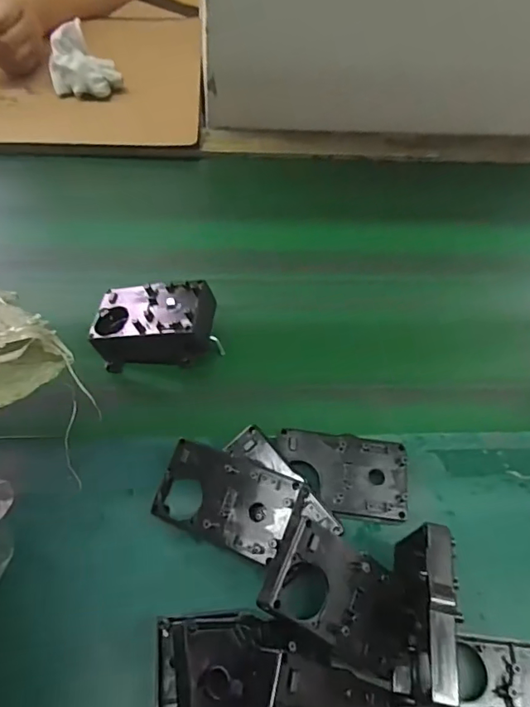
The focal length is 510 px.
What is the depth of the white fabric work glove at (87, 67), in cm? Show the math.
Edges: (79, 19), (79, 98)
True span ≈ 10.8 cm
Apparent span = 98 − 19 = 79 px
Depth = focal length × true span / apparent span = 510 × 10.8 / 79 = 69.7 cm
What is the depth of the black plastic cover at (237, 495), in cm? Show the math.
Edges: (165, 471), (288, 525)
True span ≈ 9.4 cm
Apparent span = √((288 − 165)² + (525 − 471)²) = 134 px
Depth = focal length × true span / apparent span = 510 × 9.4 / 134 = 35.8 cm
